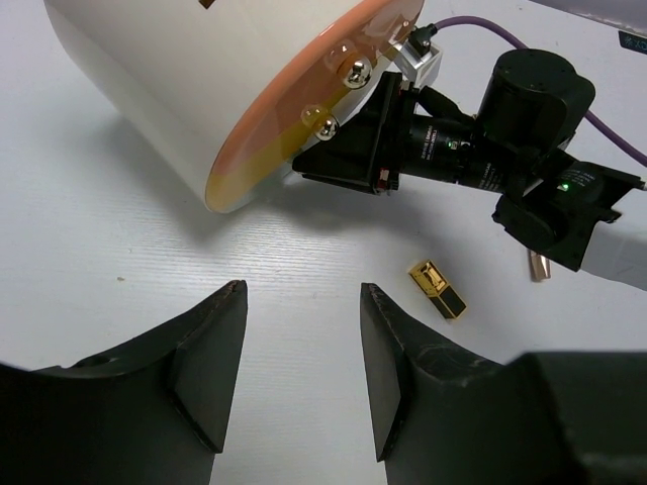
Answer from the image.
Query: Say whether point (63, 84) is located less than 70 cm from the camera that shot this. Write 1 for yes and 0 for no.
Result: 1
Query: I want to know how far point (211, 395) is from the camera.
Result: 10.3 cm.
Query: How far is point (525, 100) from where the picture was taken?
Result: 27.8 cm.
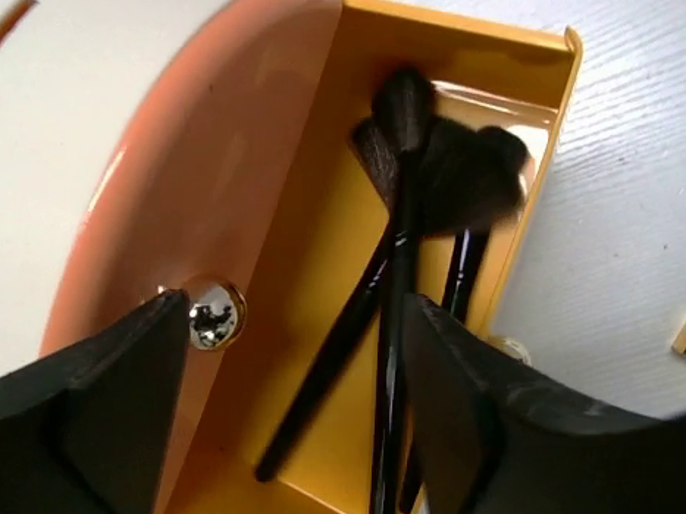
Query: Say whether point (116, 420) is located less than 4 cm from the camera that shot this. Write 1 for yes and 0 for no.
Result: 0
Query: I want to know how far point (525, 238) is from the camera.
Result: 34.2 cm.
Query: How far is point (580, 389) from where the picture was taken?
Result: 33.7 cm.
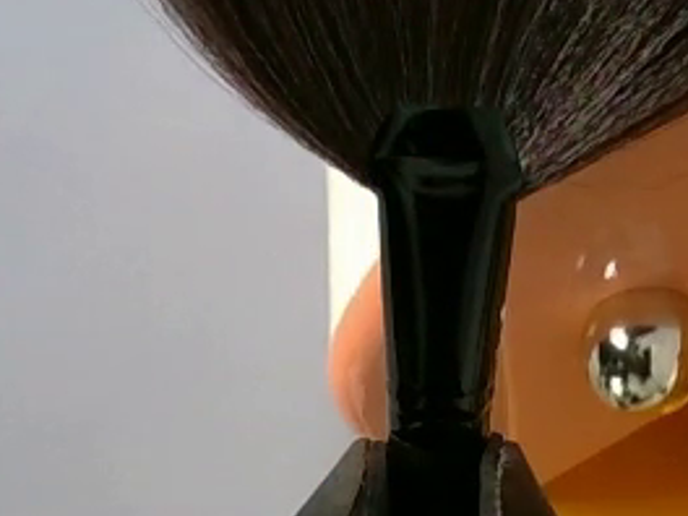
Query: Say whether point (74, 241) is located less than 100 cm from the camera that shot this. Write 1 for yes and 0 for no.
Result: 1
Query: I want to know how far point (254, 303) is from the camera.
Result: 65.9 cm.
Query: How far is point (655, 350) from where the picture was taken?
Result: 16.7 cm.
